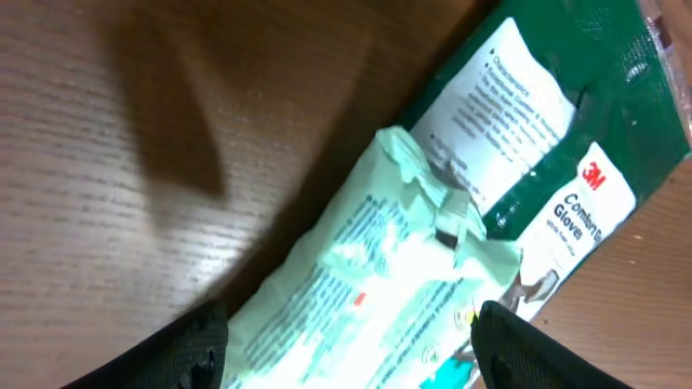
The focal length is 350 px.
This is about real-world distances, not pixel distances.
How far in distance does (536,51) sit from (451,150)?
1.86 inches

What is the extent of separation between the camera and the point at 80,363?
12.2 cm

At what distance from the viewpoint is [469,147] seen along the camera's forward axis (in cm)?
12.8

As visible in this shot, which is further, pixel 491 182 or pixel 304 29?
pixel 491 182

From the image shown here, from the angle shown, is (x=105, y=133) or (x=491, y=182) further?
(x=491, y=182)

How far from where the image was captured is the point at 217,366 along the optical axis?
0.094m

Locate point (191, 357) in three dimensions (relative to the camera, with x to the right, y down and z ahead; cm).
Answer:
(-3.6, 3.7, 7.9)

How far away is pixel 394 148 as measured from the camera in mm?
110

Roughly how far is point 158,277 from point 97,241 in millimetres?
22

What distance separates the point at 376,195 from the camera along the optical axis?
10.8cm

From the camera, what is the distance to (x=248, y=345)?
11.6cm

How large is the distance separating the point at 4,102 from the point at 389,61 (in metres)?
0.107

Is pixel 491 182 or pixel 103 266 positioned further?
pixel 491 182

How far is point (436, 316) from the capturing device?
121 millimetres

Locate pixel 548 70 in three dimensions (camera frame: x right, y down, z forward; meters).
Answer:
(0.074, -0.046, 0.129)

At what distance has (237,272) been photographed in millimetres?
128

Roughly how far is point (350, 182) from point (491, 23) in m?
0.073

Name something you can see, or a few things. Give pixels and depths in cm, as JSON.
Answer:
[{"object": "glove pack", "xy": [585, 129], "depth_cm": 14.1}, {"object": "pale pack", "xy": [368, 292], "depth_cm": 11.2}]
